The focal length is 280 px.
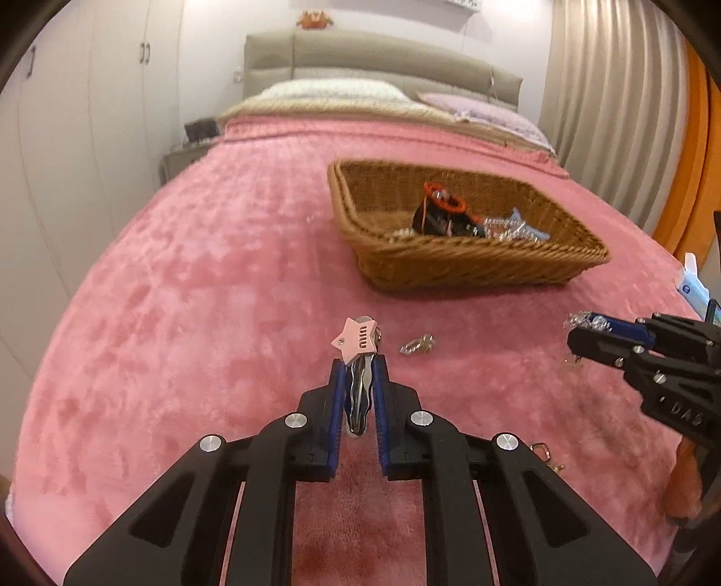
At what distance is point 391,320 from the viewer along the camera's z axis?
19.3 centimetres

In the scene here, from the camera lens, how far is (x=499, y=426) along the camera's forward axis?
0.441 feet

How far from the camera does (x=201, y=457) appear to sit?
0.180ft

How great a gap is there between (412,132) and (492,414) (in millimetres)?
1046

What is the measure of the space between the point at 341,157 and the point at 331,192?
16.20 inches

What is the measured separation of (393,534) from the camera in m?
0.090

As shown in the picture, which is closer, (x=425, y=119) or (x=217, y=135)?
(x=425, y=119)

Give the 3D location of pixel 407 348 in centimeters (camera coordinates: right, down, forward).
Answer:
(3.0, 3.2, 17.4)

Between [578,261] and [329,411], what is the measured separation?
0.239 m

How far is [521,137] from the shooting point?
1.112 meters

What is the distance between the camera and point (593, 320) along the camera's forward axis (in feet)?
0.433

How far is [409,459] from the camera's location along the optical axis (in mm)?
63

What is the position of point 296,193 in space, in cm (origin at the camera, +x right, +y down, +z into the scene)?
(-8.8, -14.4, 35.7)

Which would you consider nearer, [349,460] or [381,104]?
[349,460]

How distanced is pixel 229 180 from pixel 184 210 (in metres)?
0.129

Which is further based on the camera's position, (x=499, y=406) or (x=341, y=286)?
(x=341, y=286)

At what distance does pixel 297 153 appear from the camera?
1.839ft

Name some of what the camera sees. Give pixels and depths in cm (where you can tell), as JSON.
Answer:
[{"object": "wicker basket", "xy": [473, 266]}, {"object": "silver hair clip", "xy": [358, 392], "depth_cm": 11.0}, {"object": "pink blanket", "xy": [180, 293], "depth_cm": 19.2}, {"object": "grey headboard", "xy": [383, 54]}, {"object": "pink star", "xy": [356, 341], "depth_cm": 12.7}]
